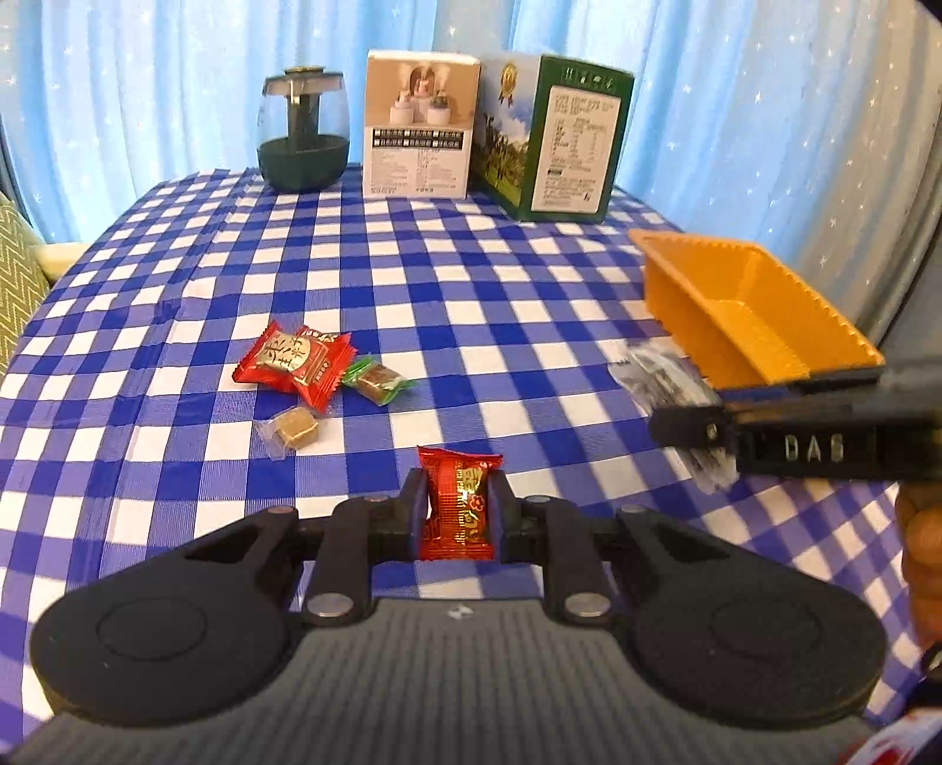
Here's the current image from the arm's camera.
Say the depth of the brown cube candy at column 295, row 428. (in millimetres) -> Around 232 millimetres
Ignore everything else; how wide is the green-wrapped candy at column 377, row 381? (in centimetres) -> Around 2.3 centimetres
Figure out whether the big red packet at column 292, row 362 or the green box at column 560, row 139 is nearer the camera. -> The big red packet
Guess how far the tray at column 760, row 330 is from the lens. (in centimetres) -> Around 38.9 centimetres
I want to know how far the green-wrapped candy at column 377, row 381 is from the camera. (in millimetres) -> Around 262 millimetres
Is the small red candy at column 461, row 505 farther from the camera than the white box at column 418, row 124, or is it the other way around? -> The white box
